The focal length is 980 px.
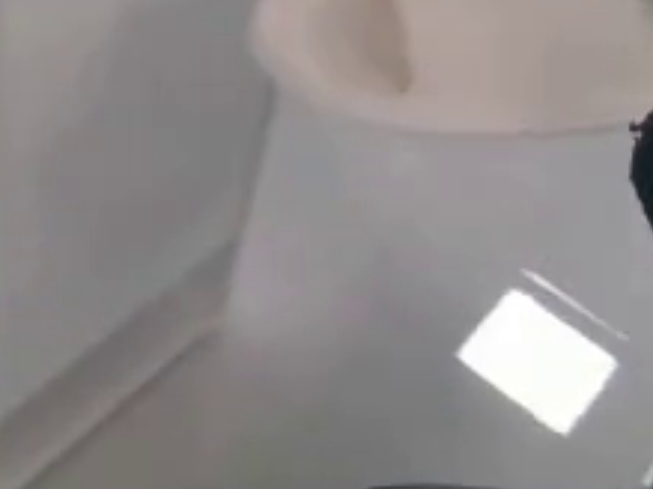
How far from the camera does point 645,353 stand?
42.02 inches

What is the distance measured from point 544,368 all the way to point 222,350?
325 mm

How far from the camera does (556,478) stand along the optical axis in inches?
37.23

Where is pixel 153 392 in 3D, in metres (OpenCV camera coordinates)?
(-0.156, 0.132, 0.870)

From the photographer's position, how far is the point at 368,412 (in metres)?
0.925

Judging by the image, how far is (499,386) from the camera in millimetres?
984

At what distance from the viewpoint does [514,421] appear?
38.00 inches

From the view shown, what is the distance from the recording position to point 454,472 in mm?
924

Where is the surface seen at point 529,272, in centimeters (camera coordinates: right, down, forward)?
(21.2, 2.9, 108.1)

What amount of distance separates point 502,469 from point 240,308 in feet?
0.923

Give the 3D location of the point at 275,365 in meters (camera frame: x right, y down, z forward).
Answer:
(-0.050, 0.113, 0.928)

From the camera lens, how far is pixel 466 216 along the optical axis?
110.4 centimetres

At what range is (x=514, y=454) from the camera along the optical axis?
94.5 centimetres

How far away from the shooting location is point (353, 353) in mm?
959

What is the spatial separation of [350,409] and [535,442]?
0.590ft
